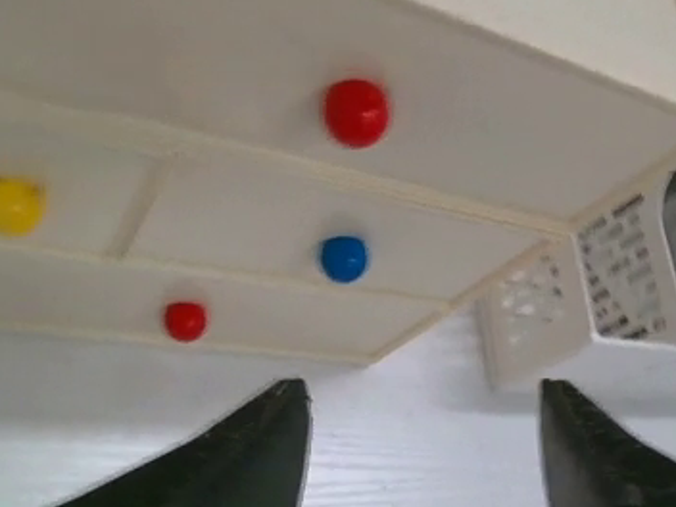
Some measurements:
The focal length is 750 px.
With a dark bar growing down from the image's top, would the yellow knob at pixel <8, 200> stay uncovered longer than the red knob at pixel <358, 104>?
yes
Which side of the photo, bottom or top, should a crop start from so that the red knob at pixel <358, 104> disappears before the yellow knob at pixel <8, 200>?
top
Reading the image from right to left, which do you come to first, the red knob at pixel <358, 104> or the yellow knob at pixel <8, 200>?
the red knob
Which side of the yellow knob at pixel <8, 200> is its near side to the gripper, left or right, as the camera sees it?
right
